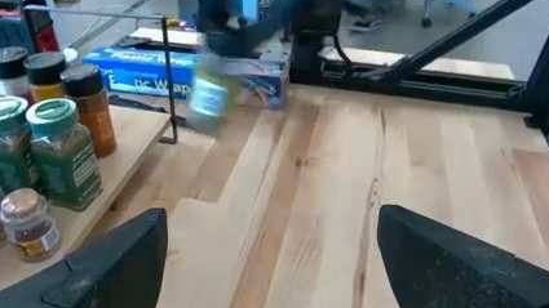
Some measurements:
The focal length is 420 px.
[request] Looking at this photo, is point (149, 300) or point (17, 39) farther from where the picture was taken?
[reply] Point (17, 39).
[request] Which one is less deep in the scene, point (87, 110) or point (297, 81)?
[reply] Point (87, 110).
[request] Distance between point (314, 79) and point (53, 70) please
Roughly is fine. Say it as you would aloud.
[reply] Eighteen inches.
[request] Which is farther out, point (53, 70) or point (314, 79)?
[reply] Point (314, 79).
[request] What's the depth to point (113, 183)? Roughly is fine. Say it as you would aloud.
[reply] Eighteen inches.
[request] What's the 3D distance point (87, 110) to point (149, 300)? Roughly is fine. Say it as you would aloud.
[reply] Sixteen inches.
